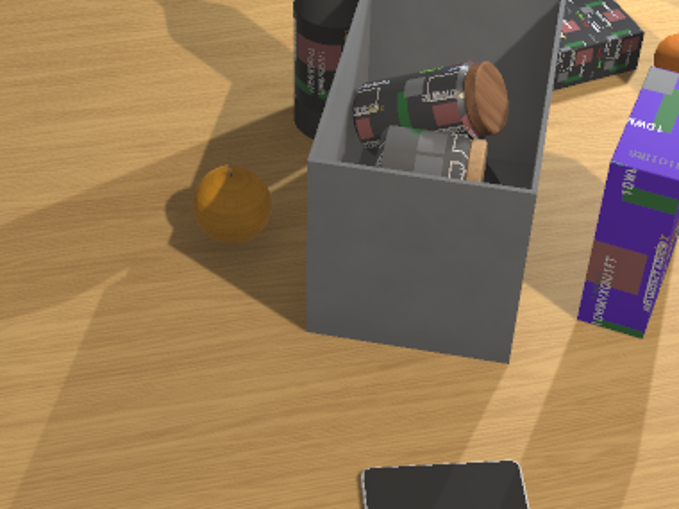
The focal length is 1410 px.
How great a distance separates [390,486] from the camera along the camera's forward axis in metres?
1.241

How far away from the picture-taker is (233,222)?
4.660 ft

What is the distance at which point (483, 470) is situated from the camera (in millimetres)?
1256

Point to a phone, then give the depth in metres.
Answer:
(444, 497), 1.234 metres

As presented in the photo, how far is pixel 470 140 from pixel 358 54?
6.27 inches

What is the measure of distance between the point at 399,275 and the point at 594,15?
0.542 m

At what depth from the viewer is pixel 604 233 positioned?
1313 millimetres

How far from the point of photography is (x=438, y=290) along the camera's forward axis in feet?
4.288

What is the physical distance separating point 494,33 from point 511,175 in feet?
0.565

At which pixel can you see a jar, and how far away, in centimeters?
[433,102], 134.8 centimeters

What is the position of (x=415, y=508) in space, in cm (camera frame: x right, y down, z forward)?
(6.6, 22.2, 122.5)

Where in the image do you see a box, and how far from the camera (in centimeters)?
[645, 200], 127.0 centimeters

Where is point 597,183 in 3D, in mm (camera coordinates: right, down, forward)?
(283, -78, 1550)

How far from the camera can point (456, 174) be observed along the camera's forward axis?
1.314m

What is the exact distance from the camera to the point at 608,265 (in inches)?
52.67

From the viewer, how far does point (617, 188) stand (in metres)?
1.273
